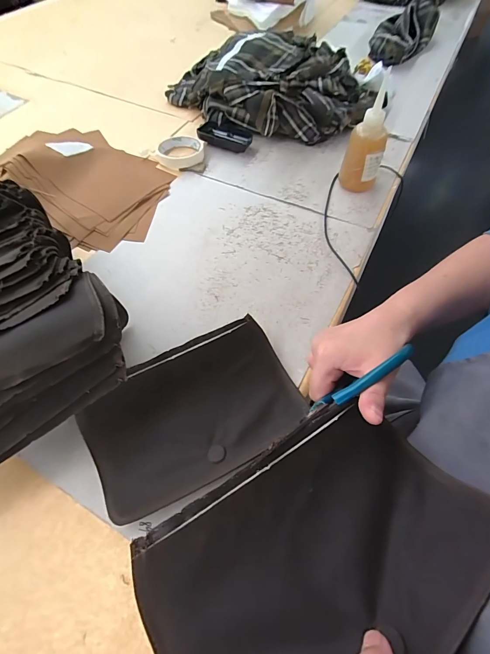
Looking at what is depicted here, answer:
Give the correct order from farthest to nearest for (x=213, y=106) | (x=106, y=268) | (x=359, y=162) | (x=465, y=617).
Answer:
1. (x=213, y=106)
2. (x=359, y=162)
3. (x=106, y=268)
4. (x=465, y=617)

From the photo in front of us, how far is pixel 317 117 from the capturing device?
646mm

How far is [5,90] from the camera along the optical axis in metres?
0.760

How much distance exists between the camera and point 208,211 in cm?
56.0

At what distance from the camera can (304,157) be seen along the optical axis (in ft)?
2.139

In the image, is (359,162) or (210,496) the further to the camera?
(359,162)

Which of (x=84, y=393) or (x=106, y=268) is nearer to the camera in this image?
(x=84, y=393)

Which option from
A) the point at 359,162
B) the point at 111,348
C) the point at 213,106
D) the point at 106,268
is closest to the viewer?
the point at 111,348

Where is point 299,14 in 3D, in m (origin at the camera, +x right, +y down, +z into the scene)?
(0.170, -0.974, 1.026)

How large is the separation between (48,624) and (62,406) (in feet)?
0.588

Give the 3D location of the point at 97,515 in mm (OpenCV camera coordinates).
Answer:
(-144, 184, 322)

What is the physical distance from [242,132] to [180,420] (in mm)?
582

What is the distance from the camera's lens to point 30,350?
0.933 ft

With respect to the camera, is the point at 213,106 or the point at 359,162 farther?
the point at 213,106

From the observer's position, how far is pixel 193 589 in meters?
0.203

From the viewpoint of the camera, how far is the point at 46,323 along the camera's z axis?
29.3 centimetres

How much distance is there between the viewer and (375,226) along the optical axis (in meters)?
0.539

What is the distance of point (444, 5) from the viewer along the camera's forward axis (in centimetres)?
116.1

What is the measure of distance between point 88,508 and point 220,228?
0.418 m

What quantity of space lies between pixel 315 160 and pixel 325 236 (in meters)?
0.215

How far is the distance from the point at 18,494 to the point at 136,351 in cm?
18.6

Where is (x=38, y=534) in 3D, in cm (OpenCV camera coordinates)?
(-19.6, 19.7, 31.3)
